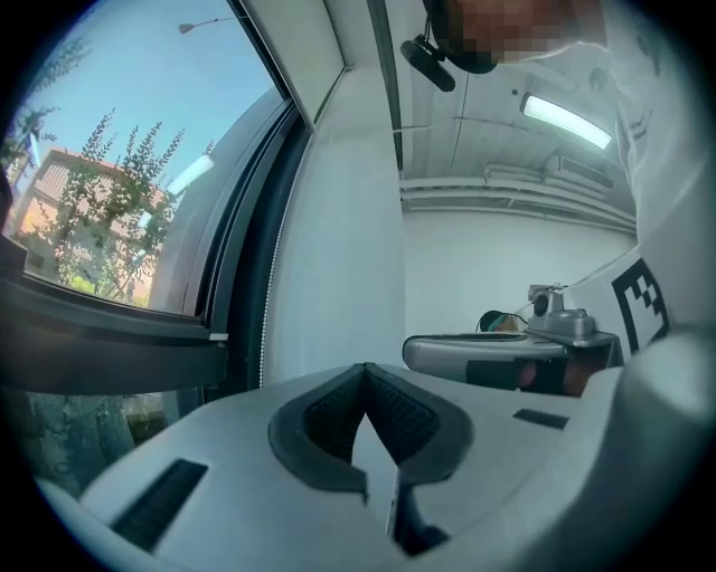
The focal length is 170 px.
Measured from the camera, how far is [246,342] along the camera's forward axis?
0.743ft

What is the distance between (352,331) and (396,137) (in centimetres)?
176.1

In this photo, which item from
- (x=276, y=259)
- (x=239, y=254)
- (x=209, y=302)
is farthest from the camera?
(x=276, y=259)

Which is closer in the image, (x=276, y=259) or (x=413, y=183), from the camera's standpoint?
(x=276, y=259)

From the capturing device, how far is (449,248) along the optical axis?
5.700ft

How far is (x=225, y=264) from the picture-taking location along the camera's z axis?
0.223 m

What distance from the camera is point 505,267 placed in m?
1.522

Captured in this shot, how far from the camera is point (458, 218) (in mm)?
1801

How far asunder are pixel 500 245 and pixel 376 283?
213.8cm

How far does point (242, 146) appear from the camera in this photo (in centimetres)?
24.7

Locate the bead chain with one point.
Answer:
[262, 351]

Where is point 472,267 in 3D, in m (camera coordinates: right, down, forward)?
(1.211, -0.186, 1.620)

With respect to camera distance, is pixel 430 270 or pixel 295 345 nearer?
pixel 295 345

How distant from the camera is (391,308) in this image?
225mm

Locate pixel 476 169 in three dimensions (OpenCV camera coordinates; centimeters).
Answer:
(135.9, -135.9, 152.0)

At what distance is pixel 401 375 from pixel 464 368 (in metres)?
0.037

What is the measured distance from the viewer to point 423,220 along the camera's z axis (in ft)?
6.242

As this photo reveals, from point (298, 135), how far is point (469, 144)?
1913 millimetres
